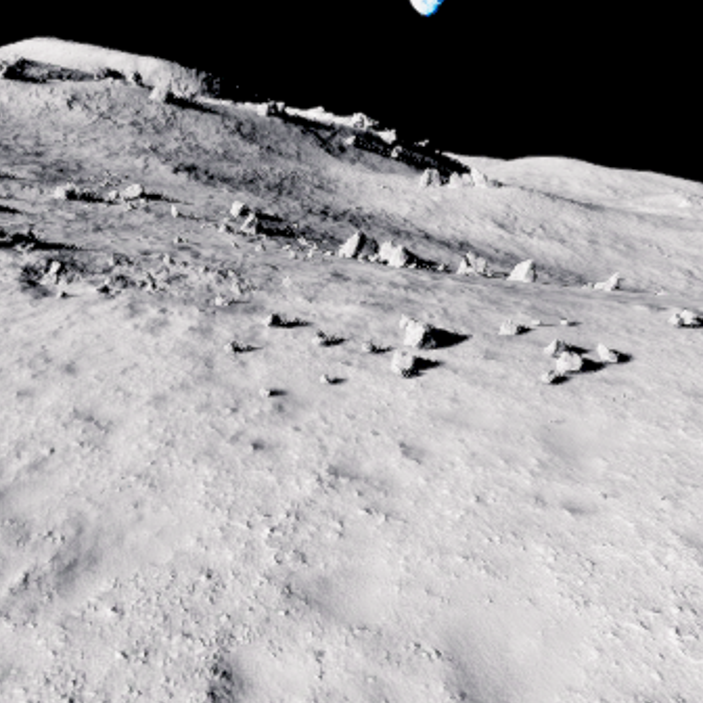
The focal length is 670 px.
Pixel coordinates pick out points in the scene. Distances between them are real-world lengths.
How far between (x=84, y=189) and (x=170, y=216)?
9200 millimetres

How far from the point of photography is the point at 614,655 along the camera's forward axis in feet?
18.1

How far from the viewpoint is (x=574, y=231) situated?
7525cm

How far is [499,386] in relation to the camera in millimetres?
10970

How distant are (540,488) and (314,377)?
15.9ft

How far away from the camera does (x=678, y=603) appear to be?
6.00m

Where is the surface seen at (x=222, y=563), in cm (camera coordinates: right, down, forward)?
(-128, 217, 685)

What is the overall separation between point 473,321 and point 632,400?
5.01 metres

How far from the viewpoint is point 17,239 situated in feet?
75.3

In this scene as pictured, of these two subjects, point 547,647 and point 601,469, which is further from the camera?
point 601,469

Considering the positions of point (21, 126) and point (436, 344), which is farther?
point (21, 126)

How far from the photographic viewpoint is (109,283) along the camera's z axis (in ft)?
58.8

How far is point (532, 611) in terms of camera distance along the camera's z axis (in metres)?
6.04

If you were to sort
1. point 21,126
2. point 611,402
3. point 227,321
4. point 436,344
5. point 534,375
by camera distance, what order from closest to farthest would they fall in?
point 611,402
point 534,375
point 436,344
point 227,321
point 21,126

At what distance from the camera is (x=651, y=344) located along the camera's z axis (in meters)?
12.5

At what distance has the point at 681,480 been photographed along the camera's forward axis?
7911 mm

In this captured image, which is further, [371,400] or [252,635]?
[371,400]

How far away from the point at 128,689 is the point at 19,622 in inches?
54.7

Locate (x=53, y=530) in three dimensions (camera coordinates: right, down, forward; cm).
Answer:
(-317, 194, 741)

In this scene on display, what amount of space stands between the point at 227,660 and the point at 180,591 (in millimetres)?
1046

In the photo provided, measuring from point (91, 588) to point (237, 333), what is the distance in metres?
7.93

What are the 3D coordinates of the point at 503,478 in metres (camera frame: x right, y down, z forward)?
(1.91, 1.59, 8.16)

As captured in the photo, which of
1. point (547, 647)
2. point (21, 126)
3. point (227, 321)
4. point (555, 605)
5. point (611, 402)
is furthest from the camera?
point (21, 126)
